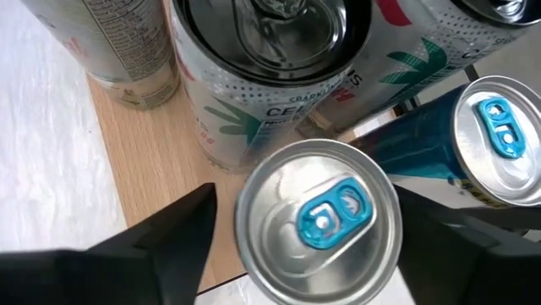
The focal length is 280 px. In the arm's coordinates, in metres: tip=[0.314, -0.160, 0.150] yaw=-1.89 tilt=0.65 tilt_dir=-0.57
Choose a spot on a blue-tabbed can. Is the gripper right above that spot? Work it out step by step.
Blue-tabbed can: at (317, 222)
Where the gripper would land: (294, 198)
Gap right in the image ≈ -0.001 m
Gap up in the image ≈ -0.010 m
Image right, in the arm's axes = (cos(yaw), sin(yaw)) = (cos(-1.89), sin(-1.89)) = (-0.314, -0.949)
Image up, in the arm's axes = (-sin(yaw), cos(yaw)) = (0.949, -0.314)
Move = gap right · image right + gap up · image up = -0.001 · (-0.314, -0.949) + (-0.010) · (0.949, -0.314) = (-0.009, 0.004) m
New position = tip + move = (0.314, -0.160) + (-0.009, 0.004) = (0.305, -0.156) m
Distance to move = √((-0.009)² + 0.004²) = 0.010 m
Lined up (within 0.02 m)? 0.010 < 0.02, so yes
